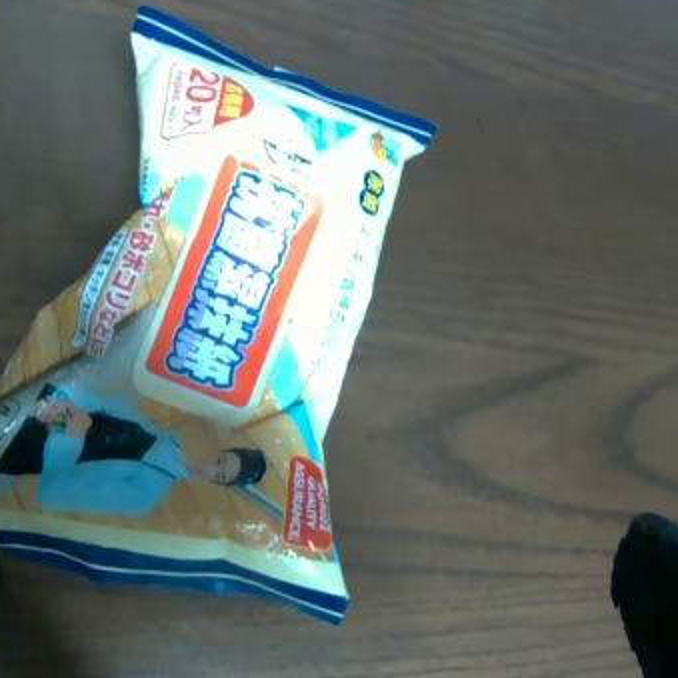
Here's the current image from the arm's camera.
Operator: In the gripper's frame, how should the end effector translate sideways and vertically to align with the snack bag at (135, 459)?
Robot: 5.2cm to the left; 5.7cm down
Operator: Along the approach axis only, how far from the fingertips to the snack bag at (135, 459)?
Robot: around 9.3cm
